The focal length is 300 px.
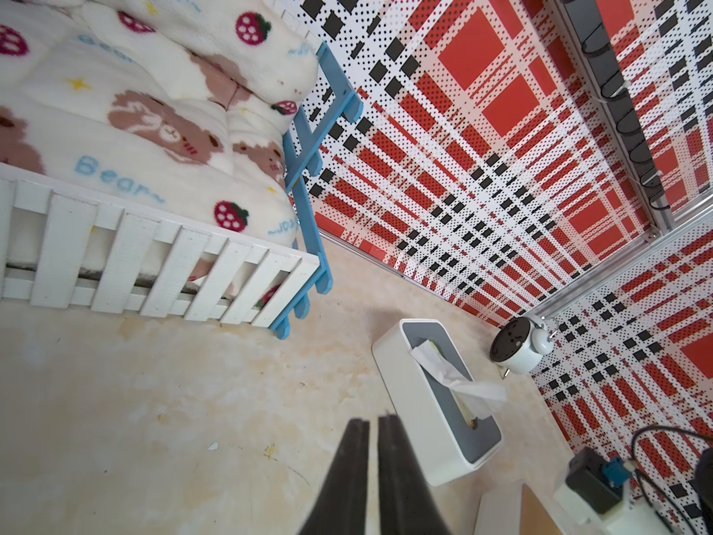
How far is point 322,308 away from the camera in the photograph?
1.364ft

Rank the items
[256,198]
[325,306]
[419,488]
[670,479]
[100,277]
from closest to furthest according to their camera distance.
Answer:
[419,488]
[100,277]
[256,198]
[325,306]
[670,479]

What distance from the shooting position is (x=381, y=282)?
1.845ft

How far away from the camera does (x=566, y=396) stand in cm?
76.5

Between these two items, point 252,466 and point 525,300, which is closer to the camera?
point 252,466

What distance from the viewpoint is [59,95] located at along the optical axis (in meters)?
0.219

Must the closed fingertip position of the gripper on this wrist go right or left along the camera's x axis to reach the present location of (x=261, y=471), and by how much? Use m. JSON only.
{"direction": "left", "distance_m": 0.080}

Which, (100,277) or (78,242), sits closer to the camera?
(78,242)

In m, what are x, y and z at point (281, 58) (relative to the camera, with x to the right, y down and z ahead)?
(-0.083, -0.220, 0.340)

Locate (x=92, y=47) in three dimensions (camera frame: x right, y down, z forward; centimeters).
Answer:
(-22.1, -17.3, 26.2)

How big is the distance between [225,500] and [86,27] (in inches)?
15.49

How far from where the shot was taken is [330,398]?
0.333 metres

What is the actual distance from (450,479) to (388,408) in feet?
0.320

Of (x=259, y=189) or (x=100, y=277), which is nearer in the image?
(x=100, y=277)

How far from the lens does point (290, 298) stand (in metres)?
0.304

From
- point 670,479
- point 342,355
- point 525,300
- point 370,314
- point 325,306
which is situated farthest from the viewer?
point 525,300

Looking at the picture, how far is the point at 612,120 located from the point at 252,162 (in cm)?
55.5

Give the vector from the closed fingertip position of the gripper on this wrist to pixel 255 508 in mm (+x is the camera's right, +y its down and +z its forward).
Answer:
(-80, 119, 134)

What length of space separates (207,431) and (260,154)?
26.2 centimetres

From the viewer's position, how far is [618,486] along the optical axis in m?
0.247

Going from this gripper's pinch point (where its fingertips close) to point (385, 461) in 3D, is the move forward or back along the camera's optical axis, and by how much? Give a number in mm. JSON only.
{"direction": "back", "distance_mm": 20}

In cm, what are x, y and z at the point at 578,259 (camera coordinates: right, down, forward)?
(58.0, -2.0, 75.8)

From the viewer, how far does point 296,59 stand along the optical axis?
1.133 ft

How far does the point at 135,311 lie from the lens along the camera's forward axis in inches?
10.26

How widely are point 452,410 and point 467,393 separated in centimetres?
3.3

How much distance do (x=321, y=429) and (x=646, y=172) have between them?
0.702m

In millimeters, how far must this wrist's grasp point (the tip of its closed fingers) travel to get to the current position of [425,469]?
315
